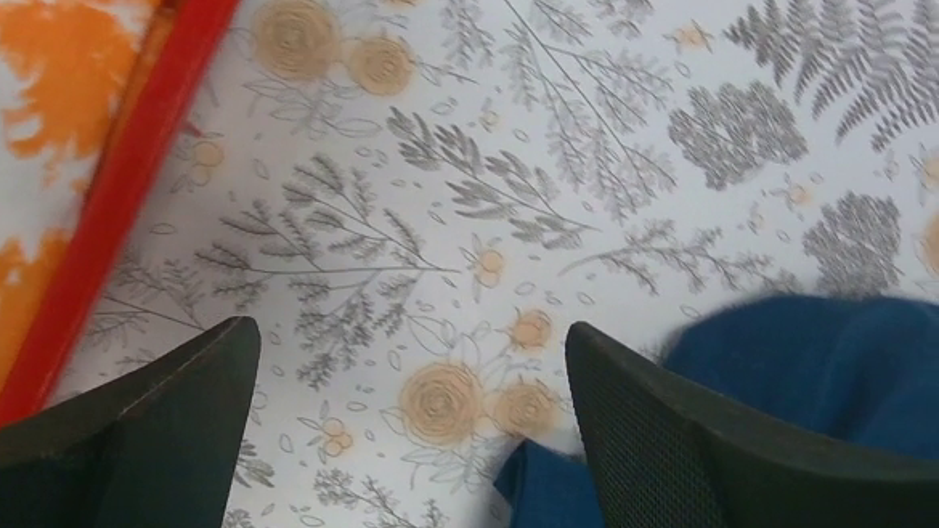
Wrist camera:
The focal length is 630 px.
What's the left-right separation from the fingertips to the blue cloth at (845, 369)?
Right 199 mm.
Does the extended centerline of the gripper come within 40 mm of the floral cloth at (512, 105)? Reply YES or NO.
NO.
